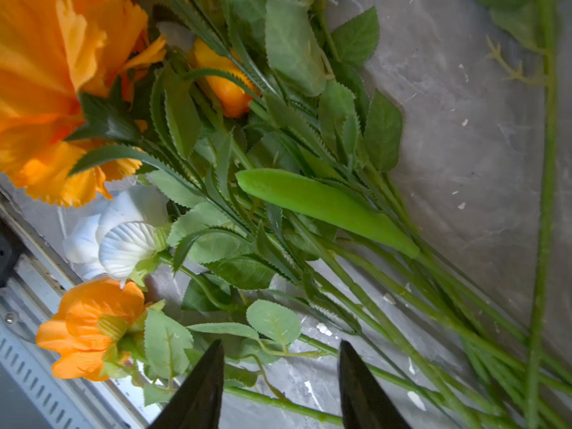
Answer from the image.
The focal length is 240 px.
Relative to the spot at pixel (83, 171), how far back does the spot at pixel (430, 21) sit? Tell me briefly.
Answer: 89mm.
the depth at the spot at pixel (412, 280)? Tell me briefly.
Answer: It's about 169mm away.
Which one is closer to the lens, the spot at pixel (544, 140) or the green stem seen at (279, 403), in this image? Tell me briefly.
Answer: The nearer one is the spot at pixel (544, 140).
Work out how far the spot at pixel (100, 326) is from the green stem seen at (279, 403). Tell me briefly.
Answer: My estimate is 147mm.
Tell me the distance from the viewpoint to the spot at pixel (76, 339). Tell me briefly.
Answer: Estimated at 165mm.
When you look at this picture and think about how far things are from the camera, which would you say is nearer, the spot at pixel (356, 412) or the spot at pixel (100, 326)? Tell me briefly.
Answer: The spot at pixel (356, 412).
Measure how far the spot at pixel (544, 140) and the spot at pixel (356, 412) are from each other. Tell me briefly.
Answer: That's roughly 200mm.
